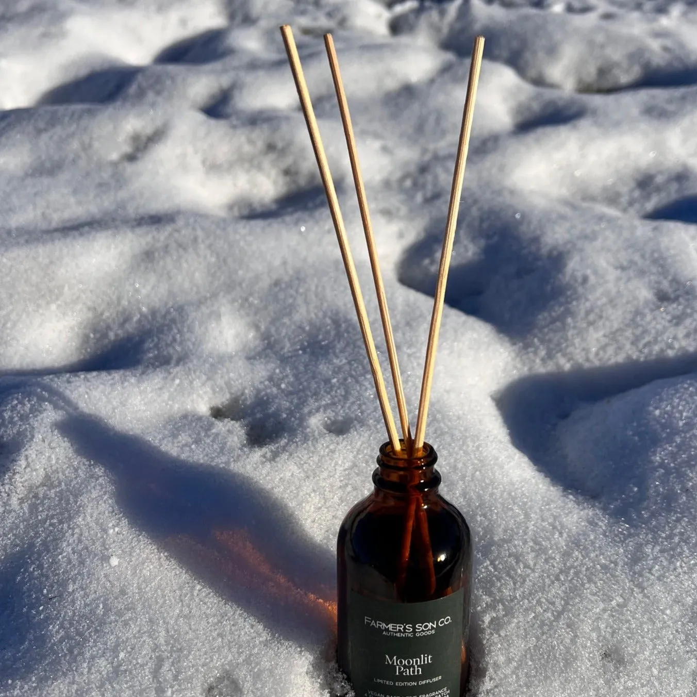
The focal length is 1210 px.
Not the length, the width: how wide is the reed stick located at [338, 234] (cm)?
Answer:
~0.4 cm
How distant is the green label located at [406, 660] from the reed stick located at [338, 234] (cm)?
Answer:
~15.8 cm
